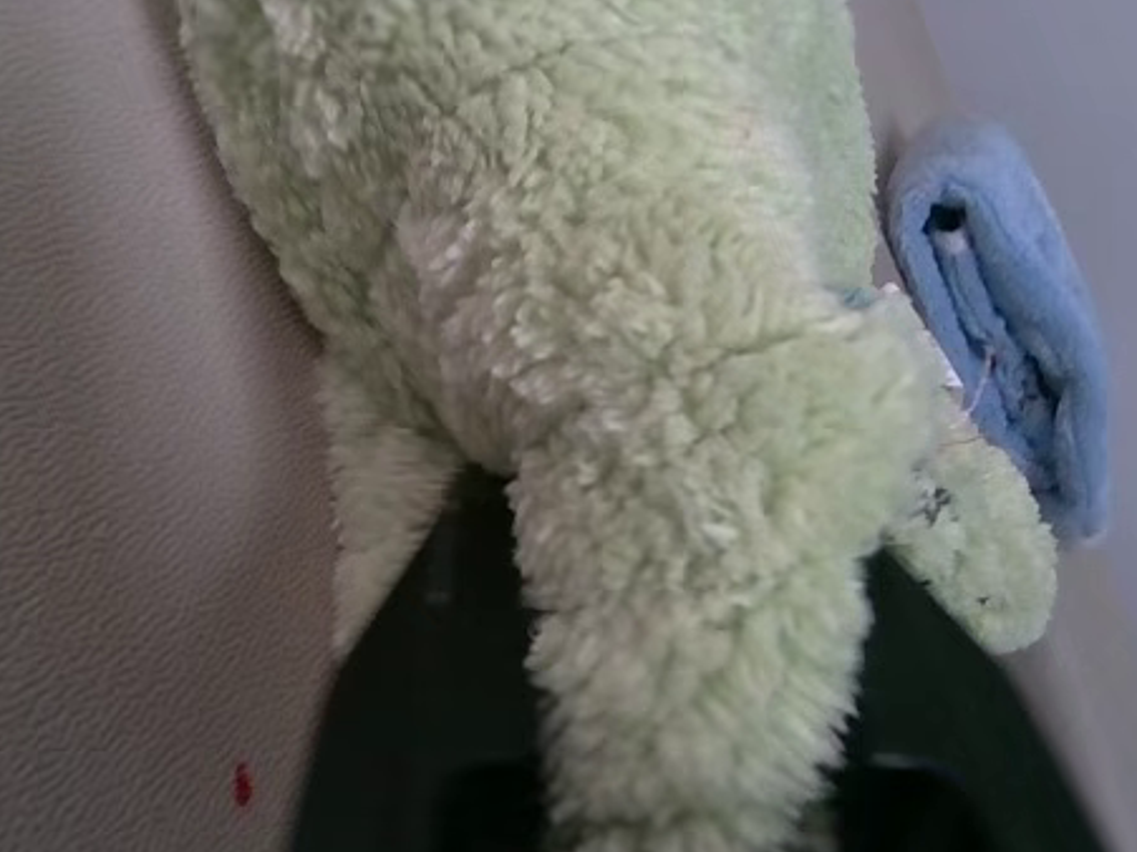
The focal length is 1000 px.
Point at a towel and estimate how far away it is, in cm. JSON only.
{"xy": [971, 225], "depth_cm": 37.9}
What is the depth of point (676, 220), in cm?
6.8
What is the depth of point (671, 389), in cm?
6.4
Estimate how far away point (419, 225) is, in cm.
7.7
